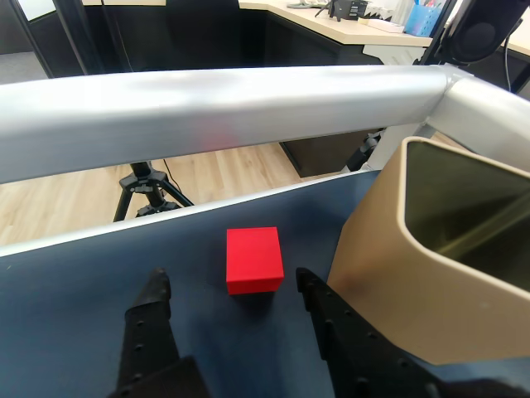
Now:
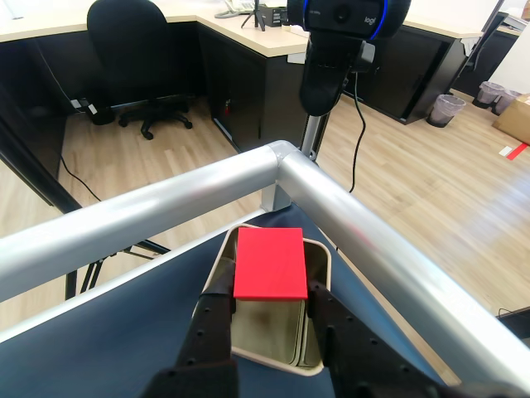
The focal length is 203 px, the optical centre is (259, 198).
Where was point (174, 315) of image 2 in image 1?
hidden
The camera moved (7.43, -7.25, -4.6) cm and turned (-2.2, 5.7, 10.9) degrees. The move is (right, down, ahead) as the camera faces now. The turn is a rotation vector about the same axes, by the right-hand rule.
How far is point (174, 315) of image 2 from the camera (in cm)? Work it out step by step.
Same point in image 1: hidden, so can't triangulate
Depth by eye ≈ 18.0 cm
